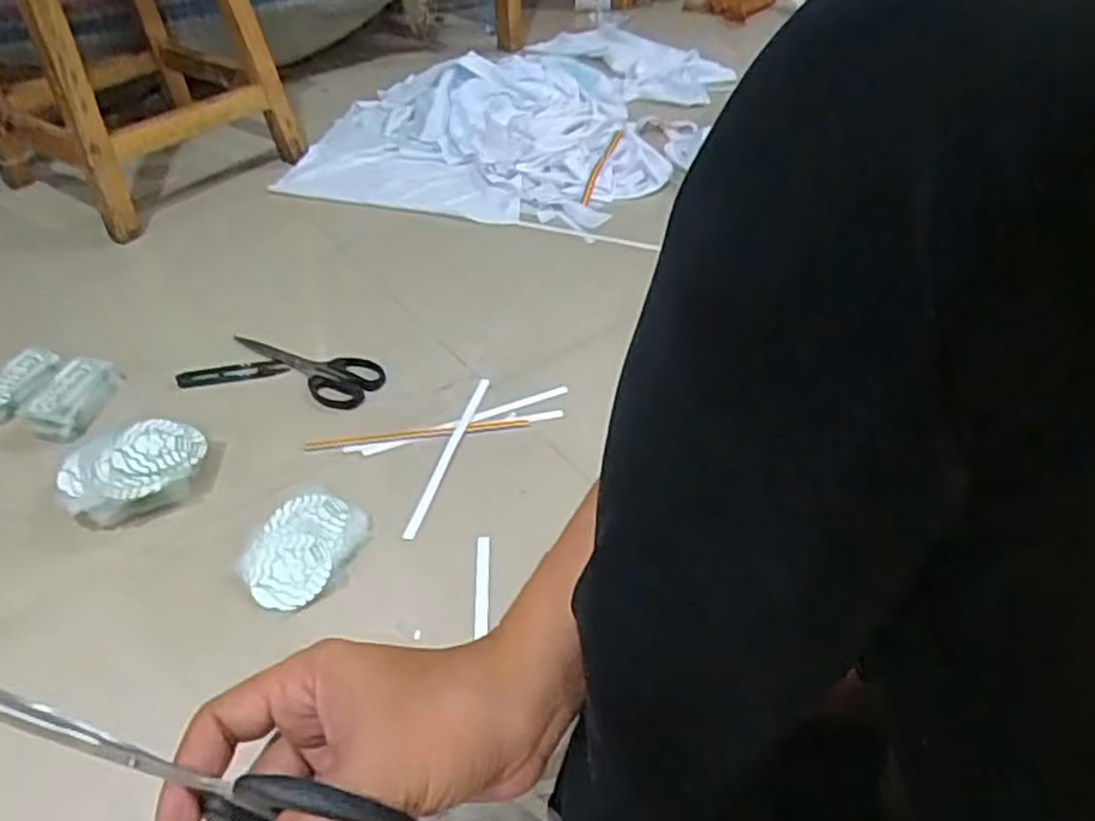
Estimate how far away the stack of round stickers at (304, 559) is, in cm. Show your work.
Edges: (340, 497), (257, 604)
Actual size ≈ 11.6 cm
Size in the image = √((340 − 257)² + (604 − 497)²) = 135 px
Focal length ≈ 790 px
Depth = focal length × actual size / size in the image = 790 × 11.6 / 135 = 67.9 cm
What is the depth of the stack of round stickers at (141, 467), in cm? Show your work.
Edges: (60, 500), (208, 442)
Actual size ≈ 14.5 cm
Size in the image = √((208 − 60)² + (500 − 442)²) = 159 px
Depth = focal length × actual size / size in the image = 790 × 14.5 / 159 = 72.0 cm
